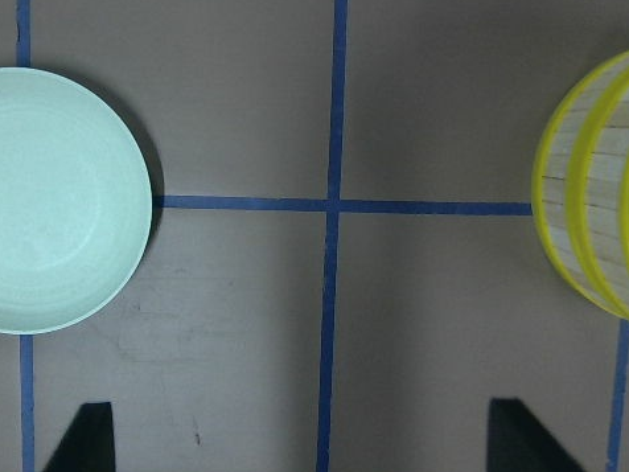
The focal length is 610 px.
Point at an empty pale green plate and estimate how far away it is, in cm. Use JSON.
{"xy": [20, 200], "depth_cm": 48.2}
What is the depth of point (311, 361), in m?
0.500
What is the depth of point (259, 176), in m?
0.485
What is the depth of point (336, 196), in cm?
48.7
